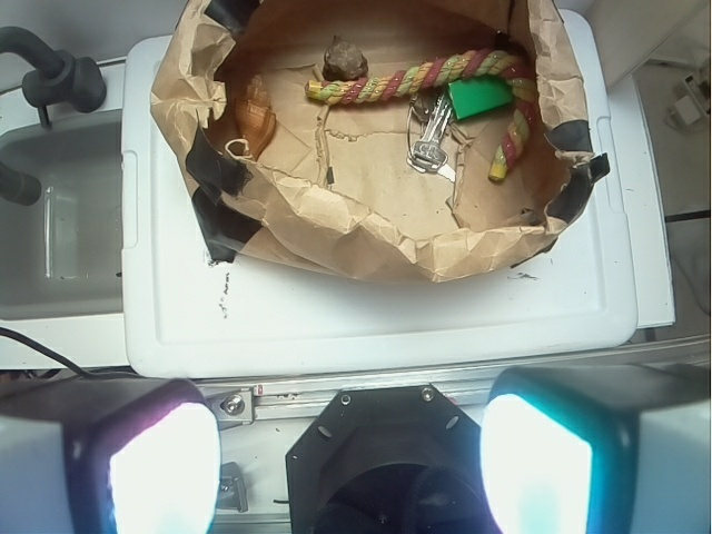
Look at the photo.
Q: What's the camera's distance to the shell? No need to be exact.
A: approximately 276mm
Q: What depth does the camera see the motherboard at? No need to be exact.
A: not in the image
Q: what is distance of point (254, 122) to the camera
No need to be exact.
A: approximately 278mm
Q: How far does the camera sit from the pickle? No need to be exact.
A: not visible
